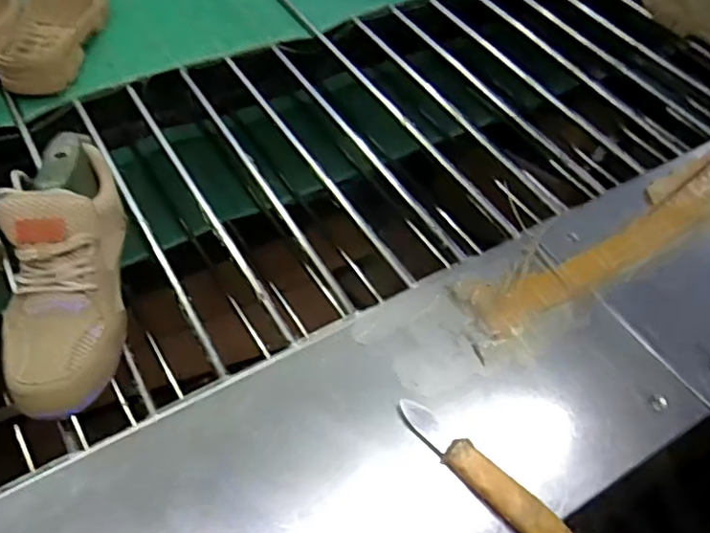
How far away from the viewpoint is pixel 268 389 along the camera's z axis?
49.7cm

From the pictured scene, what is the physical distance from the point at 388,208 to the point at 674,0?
54.9 cm

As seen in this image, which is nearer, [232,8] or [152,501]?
[152,501]

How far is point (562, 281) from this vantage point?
58.5 cm

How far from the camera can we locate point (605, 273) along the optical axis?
59.7 centimetres

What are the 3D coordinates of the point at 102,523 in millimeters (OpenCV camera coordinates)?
(-184, 189, 427)

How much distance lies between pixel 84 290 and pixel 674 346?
1.720 feet

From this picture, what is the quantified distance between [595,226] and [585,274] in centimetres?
7.1

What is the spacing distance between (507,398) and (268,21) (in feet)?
2.24

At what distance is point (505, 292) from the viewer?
574mm

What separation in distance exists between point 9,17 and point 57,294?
524 millimetres

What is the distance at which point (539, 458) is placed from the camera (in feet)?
1.54

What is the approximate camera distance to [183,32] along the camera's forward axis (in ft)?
2.93

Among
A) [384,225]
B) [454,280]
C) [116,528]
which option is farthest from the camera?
[384,225]

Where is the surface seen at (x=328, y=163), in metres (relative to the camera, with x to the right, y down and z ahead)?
(-0.052, -0.203, 1.222)

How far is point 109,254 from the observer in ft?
1.84

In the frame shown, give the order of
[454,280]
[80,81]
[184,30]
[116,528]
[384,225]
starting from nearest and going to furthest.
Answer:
[116,528], [454,280], [80,81], [184,30], [384,225]

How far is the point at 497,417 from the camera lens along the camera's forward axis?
1.620 feet

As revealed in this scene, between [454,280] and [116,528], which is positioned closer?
[116,528]

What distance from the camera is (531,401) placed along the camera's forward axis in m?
0.51

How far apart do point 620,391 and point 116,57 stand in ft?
2.46

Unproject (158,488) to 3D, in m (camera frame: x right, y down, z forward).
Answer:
(-0.148, 0.168, 0.442)
